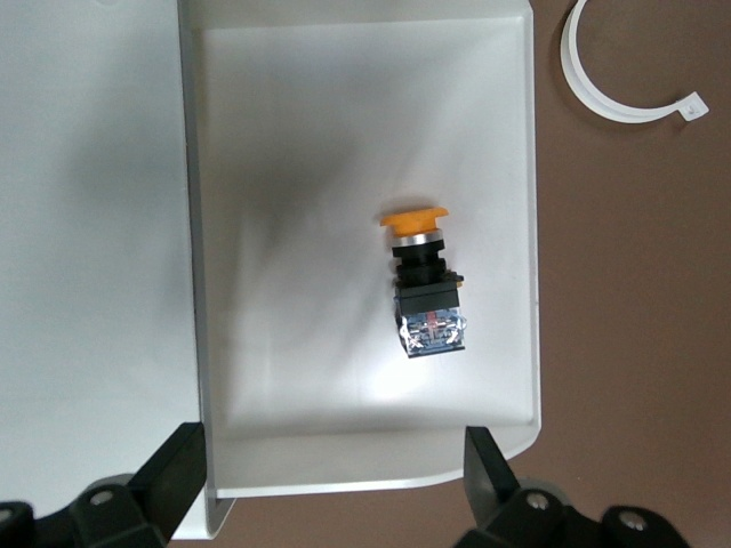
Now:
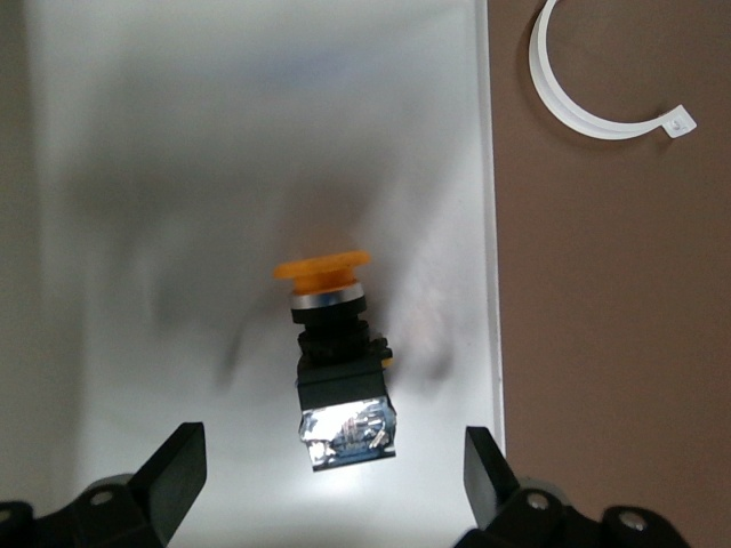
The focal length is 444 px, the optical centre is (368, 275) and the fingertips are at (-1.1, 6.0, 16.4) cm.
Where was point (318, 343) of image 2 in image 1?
[410, 270]
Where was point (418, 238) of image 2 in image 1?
[479, 199]
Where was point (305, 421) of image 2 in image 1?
[402, 323]
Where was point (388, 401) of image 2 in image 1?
[460, 311]
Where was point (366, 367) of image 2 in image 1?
[445, 287]
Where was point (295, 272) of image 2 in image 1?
[394, 221]
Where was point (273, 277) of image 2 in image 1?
[379, 225]
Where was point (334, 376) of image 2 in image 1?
[422, 293]
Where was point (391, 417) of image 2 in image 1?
[462, 322]
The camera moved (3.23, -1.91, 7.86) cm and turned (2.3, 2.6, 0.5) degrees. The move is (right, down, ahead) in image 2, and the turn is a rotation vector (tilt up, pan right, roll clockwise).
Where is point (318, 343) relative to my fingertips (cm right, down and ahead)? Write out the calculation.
Match in image 1: (410, 270)
Lens distortion: small
Without the rotation = (410, 270) rotated by (-2.3, -2.6, -0.5) degrees = (390, 288)
Shift in x = 390 - 318 = 72 px
Pixels from centre = 390 - 368 = 22 px
Depth = (focal length * move right - pixels from centre * move ahead) / shift = (444 * 3.23 - 22 * 7.86) / 72 = (1434.12 - 172.92) / 72 = 1261.2 / 72 = 17.5 cm
Right of the camera = (x - centre x) * depth / focal length = (318 - 368) * 17.5 / 444 = -2.0 cm
Down from the camera = (y - centre y) * depth / focal length = (343 - 275) * 17.5 / 444 = 2.7 cm
Offset = (right, down, depth) - fingertips = (-2.0, 2.7, 17.5) - (-1.1, 6.0, 16.4) = (-0.9, -3.3, 1.1) cm
Is that point where the fingertips would close? no
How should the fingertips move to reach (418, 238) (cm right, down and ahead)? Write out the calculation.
Match in image 1: (479, 199)
Lens distortion: small
Without the rotation = (479, 199) rotated by (-2.3, -2.6, -0.5) degrees = (457, 217)
Shift in x = 457 - 418 = 39 px
Pixels from centre = 457 - 368 = 89 px
Depth = (focal length * move right - pixels from centre * move ahead) / shift = (444 * 3.23 - 89 * 7.86) / 39 = (1434.12 - 699.54) / 39 = 734.58 / 39 = 18.8 cm
Right of the camera = (x - centre x) * depth / focal length = (418 - 368) * 18.8 / 444 = 2.1 cm
Down from the camera = (y - centre y) * depth / focal length = (238 - 275) * 18.8 / 444 = -1.6 cm
Offset = (right, down, depth) - fingertips = (2.1, -1.6, 18.8) - (-1.1, 6.0, 16.4) = (3.2, -7.6, 2.4) cm
Is that point where the fingertips would close? no
